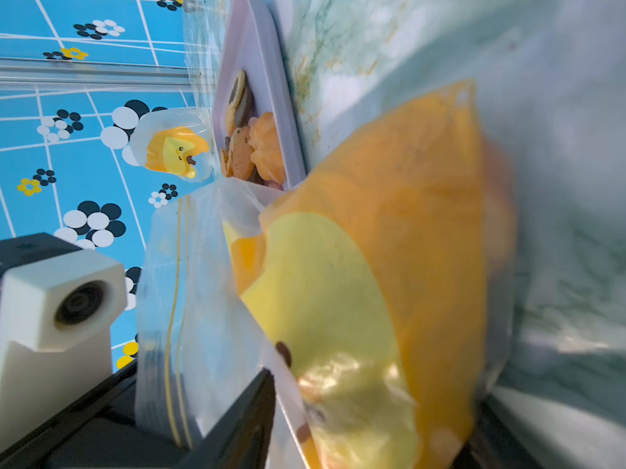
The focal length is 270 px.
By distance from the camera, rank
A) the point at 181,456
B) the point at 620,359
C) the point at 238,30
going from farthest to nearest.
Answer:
the point at 238,30, the point at 181,456, the point at 620,359

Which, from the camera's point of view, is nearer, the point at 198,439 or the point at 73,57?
the point at 198,439

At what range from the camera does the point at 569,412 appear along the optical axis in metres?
0.06

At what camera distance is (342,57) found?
0.376 ft

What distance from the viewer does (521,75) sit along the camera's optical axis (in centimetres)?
5.6

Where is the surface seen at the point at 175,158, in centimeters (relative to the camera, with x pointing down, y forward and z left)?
(-12.8, 52.2, 23.9)

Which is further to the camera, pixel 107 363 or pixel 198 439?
pixel 107 363

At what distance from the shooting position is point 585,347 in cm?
5.4

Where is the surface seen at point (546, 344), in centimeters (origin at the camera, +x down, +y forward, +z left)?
(2.7, 6.2, -6.0)

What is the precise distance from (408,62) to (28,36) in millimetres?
764

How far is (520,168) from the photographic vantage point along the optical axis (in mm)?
60

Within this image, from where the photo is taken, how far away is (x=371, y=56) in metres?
0.10

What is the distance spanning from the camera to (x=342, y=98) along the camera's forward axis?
12.0 centimetres

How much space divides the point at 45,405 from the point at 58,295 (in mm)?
64

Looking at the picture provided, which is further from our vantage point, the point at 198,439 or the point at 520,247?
the point at 198,439

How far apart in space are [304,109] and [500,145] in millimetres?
112

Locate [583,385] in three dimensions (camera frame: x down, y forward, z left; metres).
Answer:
(0.034, 0.056, -0.064)

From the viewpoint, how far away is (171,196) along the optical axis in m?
0.74

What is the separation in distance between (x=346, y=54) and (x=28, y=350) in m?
0.18

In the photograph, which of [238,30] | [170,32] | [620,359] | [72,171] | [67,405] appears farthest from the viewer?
[72,171]

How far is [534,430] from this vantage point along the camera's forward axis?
0.227 feet

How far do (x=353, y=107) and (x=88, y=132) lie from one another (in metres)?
0.77

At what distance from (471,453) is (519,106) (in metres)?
0.09
